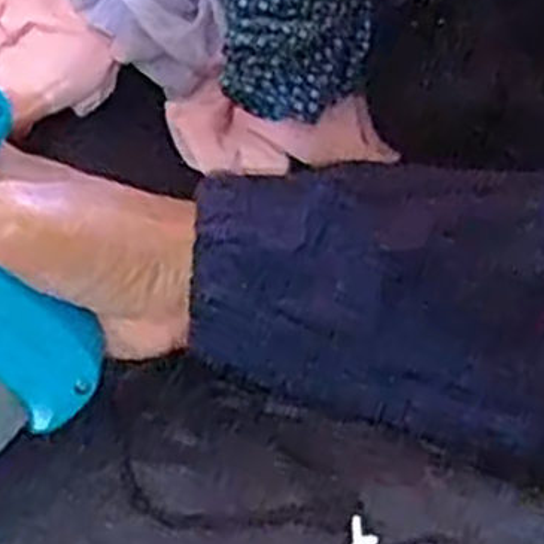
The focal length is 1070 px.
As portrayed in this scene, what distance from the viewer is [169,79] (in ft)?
1.385

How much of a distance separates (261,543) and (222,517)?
0.053ft

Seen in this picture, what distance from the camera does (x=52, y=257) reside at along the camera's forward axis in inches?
13.01

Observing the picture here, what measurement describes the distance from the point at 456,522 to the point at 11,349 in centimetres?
15.3

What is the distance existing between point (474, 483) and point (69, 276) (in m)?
0.146

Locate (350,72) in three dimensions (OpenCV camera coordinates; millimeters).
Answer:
(30, -77, 406)

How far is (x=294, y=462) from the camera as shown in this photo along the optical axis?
36.6 cm

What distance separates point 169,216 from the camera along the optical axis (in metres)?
0.350

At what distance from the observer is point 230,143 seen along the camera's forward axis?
0.412 m

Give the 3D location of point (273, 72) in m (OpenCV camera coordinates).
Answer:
(0.000, -0.073, 0.387)

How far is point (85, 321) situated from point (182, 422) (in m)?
0.051

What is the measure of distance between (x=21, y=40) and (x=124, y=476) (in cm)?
18.8

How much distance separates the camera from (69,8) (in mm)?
451

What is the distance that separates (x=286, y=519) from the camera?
0.358 metres

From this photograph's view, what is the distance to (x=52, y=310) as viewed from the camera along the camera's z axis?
0.353 meters

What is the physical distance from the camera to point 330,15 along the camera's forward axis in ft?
1.298

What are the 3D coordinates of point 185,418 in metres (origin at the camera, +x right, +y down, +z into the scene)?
(-0.029, 0.049, 0.380)
